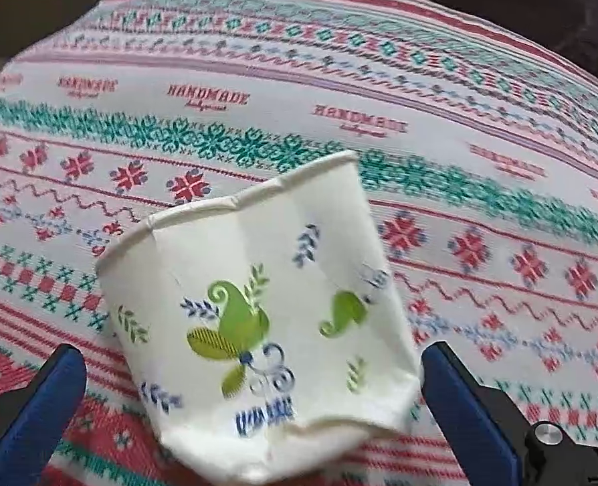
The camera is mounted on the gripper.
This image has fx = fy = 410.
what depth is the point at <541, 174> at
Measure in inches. 6.7 in
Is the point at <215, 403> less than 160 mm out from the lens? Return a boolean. True
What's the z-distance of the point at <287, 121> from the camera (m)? 0.176 m
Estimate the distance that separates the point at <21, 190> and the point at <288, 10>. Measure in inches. 7.6 in
